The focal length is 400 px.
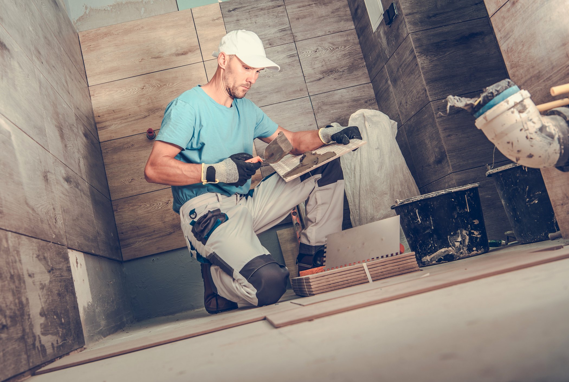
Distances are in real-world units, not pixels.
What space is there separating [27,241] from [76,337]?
0.45 metres

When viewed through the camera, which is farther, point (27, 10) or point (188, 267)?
point (188, 267)

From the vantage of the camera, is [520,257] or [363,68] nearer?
[520,257]

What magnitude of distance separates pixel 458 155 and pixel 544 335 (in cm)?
196

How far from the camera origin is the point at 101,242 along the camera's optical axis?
7.42 ft

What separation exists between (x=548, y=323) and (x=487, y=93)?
0.69 meters

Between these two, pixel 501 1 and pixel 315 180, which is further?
pixel 315 180

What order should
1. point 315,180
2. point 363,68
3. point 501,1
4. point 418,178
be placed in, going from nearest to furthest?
1. point 501,1
2. point 315,180
3. point 418,178
4. point 363,68

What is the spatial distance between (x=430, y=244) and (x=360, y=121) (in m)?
0.93

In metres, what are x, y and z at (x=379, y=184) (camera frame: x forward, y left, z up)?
(2.37, -0.56, 0.04)

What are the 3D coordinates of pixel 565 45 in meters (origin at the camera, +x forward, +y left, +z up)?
(1.16, -0.82, 0.42)

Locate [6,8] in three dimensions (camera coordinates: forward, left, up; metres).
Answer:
(1.60, 1.12, 0.73)

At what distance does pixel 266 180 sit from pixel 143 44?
5.25ft

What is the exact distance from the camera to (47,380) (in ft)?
3.03

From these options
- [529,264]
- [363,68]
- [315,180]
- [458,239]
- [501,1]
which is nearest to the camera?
[529,264]

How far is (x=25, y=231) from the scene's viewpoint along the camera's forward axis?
4.14ft

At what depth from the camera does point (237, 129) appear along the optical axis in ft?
7.08

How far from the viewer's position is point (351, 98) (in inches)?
118

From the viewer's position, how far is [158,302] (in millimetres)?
2721

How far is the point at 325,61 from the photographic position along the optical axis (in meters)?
3.03

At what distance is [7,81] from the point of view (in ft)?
4.66

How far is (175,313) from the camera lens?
2703 mm

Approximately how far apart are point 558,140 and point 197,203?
1424 mm
